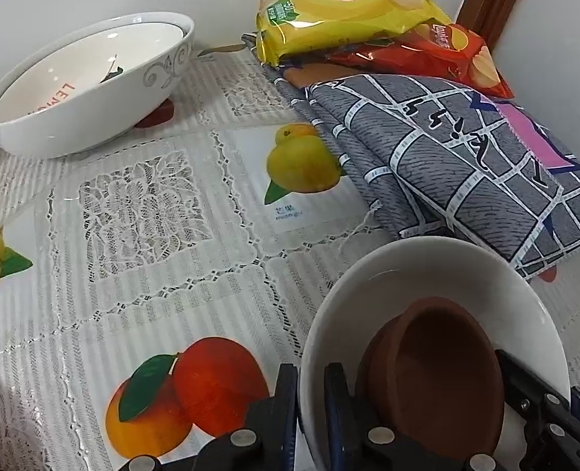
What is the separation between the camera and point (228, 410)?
0.432 feet

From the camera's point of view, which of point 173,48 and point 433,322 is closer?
point 433,322

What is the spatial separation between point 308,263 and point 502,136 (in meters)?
0.209

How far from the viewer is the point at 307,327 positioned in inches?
6.25

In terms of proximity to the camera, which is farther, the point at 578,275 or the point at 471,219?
the point at 578,275

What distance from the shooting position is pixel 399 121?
180 millimetres

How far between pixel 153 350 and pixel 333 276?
102mm

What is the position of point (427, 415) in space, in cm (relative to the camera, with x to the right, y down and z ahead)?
(5.3, 6.8, 10.6)

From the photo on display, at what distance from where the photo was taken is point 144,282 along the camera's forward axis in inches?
6.46

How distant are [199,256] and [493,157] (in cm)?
23.0

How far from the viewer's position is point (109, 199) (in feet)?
0.625

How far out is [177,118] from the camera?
0.248 metres

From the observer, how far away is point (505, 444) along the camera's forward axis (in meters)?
0.099

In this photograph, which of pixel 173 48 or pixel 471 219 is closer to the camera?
pixel 471 219

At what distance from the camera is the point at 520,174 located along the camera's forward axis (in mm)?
221

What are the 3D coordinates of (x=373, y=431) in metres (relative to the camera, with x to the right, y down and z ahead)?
(0.021, 0.049, 0.071)

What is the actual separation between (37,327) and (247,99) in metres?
0.234
